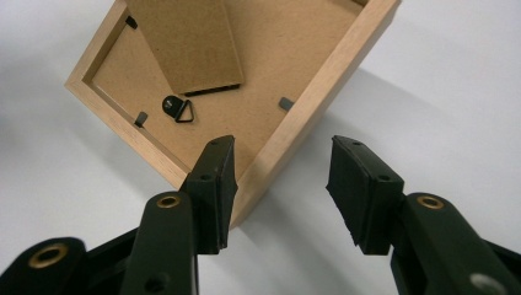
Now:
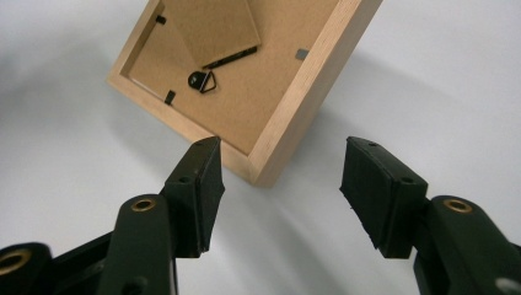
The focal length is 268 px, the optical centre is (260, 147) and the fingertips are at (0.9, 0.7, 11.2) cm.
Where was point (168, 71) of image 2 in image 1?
[140, 88]
